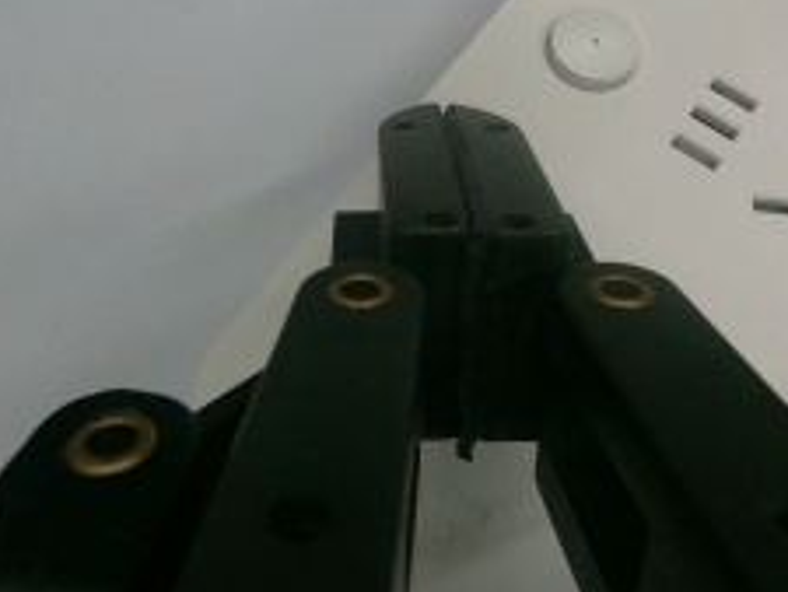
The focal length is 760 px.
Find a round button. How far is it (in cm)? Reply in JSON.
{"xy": [593, 36], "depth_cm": 12.8}
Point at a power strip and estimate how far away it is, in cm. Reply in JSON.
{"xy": [719, 57], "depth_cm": 12.8}
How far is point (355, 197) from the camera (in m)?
0.107
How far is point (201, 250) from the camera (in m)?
0.148
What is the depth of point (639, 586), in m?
0.062
